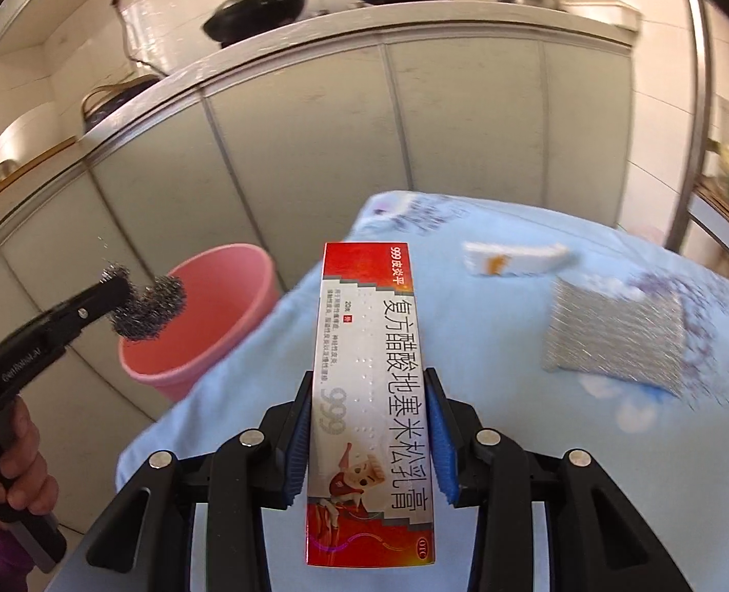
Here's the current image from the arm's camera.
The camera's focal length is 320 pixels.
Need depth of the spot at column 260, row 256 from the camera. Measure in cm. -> 36.4 centimetres.
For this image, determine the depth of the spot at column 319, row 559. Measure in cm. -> 7.2 centimetres.
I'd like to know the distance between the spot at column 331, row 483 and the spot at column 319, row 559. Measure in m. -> 0.028 metres.
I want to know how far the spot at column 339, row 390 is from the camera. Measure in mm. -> 107 millimetres.
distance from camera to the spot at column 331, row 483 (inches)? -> 3.5 inches.
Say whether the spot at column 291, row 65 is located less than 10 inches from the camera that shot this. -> No.
